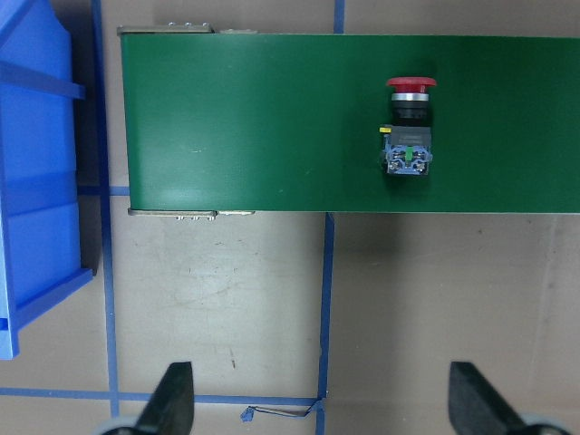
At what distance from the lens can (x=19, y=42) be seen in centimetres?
32.8

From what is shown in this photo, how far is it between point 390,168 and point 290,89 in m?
0.109

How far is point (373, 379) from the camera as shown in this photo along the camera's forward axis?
481 mm

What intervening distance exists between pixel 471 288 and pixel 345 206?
0.634ft

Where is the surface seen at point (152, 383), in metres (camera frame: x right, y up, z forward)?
(-0.161, -0.190, 0.484)

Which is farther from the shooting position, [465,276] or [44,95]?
[465,276]

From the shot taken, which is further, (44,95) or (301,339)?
(301,339)

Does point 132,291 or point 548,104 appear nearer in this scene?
point 548,104

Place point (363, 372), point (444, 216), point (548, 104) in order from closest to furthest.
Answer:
point (548, 104) < point (444, 216) < point (363, 372)

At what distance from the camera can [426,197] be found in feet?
1.231

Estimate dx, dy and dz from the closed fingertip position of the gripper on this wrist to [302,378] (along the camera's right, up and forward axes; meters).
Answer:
(-0.001, -0.125, 0.321)

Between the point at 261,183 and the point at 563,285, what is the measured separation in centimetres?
35.2

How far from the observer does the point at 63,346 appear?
0.477 m

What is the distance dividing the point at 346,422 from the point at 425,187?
296 mm

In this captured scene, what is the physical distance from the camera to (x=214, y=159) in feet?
1.220

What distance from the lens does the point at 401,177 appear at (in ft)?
1.222

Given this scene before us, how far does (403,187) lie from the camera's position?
0.374 m

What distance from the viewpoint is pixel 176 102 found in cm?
36.4

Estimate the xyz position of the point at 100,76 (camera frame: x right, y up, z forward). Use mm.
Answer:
(-195, 145, 427)

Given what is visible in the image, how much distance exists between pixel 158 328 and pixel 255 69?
0.985 feet

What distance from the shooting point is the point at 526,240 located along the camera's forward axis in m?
0.452

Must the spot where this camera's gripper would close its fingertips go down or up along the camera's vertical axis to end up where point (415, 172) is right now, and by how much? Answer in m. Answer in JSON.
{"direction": "up", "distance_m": 0.096}

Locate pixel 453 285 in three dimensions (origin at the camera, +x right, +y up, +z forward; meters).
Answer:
(0.177, -0.072, 0.461)

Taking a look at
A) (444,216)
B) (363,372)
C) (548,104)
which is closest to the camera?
(548,104)

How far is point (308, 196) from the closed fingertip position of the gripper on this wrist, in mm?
229

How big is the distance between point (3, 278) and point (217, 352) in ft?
0.767

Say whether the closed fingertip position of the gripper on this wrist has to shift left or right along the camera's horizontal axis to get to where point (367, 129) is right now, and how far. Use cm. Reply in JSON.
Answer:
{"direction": "right", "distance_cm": 5.3}
